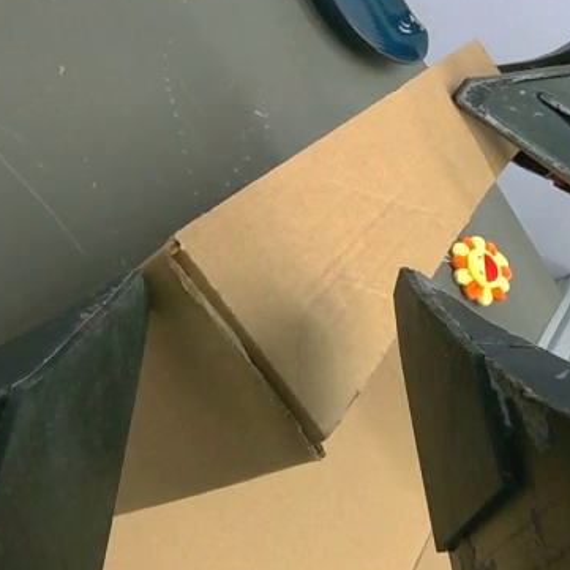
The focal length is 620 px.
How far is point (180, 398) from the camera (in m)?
0.162
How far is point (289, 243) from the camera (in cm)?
16.6
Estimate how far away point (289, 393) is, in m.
0.143
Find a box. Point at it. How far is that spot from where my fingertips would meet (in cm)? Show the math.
Where the fingertips would meet: pixel (269, 286), depth ≈ 14.9 cm
Box: pixel (273, 327), depth ≈ 14.8 cm
Forward = object depth - fingertip depth = 14.8 - 14.9 = -0.1 cm
Right of the fingertips ≈ 0.1 cm
Down from the fingertips ≈ 1.0 cm
Total distance = sqrt(forward^2 + right^2 + down^2) = sqrt((-0.1)^2 + 0.1^2 + 1.0^2) = 1.0 cm
